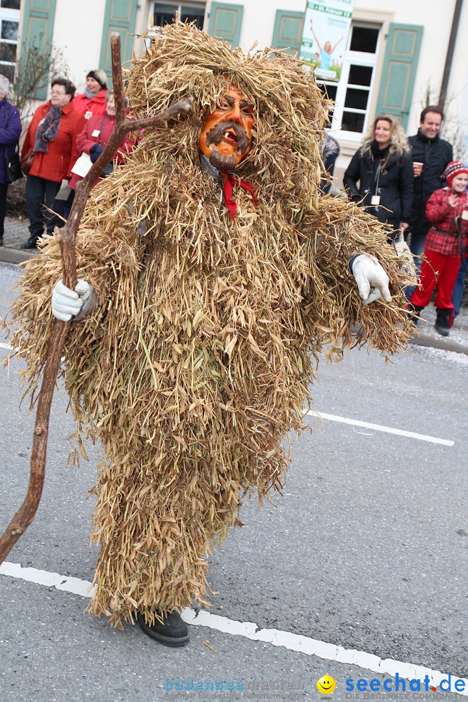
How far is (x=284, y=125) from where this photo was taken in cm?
249

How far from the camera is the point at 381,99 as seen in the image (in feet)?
41.0

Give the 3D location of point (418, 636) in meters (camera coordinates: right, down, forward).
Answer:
(0.70, 1.09, 2.96)

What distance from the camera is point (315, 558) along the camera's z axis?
3.42 m

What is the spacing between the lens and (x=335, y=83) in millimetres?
12555

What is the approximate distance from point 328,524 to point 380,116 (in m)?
4.62

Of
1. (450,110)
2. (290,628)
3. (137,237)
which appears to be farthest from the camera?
(450,110)

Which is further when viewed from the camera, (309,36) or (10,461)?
(309,36)

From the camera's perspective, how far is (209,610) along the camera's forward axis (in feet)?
9.62

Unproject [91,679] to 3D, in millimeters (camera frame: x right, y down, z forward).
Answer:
(-451, 1039, 2463)

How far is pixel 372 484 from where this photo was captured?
168 inches

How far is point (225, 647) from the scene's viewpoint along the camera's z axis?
8.95 feet

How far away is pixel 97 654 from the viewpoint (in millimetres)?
2588

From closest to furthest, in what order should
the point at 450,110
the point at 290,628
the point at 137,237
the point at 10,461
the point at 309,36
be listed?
the point at 137,237 → the point at 290,628 → the point at 10,461 → the point at 309,36 → the point at 450,110

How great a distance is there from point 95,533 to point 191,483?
0.39 metres

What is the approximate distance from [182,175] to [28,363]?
781 mm

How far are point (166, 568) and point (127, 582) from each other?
138mm

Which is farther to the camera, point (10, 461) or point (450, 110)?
point (450, 110)

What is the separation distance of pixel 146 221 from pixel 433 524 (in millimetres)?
2309

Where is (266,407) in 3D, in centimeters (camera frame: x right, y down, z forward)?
(11, 18, 254)

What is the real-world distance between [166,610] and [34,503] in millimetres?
791

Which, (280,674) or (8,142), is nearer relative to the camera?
(280,674)

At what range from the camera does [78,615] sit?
278cm
